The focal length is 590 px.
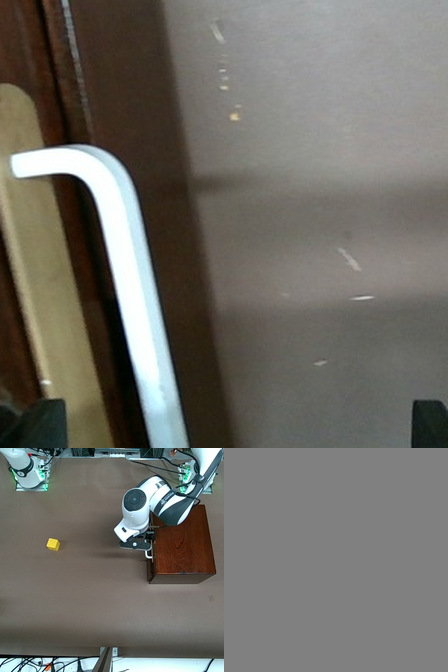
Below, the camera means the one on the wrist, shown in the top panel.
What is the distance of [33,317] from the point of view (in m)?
0.175

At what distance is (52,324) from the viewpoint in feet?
0.597

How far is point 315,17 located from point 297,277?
0.468 feet

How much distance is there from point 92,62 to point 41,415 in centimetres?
13.1

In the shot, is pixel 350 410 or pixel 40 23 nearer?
pixel 40 23

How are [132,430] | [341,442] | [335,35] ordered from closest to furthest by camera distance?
[132,430] → [335,35] → [341,442]

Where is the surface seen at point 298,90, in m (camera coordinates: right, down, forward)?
(0.040, -0.071, 0.306)

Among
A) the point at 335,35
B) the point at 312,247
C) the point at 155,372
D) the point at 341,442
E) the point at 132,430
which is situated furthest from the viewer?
the point at 341,442

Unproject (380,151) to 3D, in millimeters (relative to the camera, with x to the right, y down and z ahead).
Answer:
(83, -38, 305)

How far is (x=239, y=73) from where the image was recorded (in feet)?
1.021

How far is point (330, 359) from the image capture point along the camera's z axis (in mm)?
342

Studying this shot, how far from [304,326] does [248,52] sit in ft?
0.516

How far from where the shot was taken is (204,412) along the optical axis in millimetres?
312

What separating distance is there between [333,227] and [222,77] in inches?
4.01

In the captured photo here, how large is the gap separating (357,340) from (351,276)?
0.039m

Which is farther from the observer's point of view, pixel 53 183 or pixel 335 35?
pixel 335 35

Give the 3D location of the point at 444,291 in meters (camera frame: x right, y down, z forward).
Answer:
(0.122, 0.037, 0.316)

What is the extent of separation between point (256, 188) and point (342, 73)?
7.8cm

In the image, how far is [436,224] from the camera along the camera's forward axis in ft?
1.009

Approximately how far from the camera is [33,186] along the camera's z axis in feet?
0.593

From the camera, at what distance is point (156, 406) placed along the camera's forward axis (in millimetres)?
187

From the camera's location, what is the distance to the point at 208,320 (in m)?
0.341

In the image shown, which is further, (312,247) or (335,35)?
(312,247)
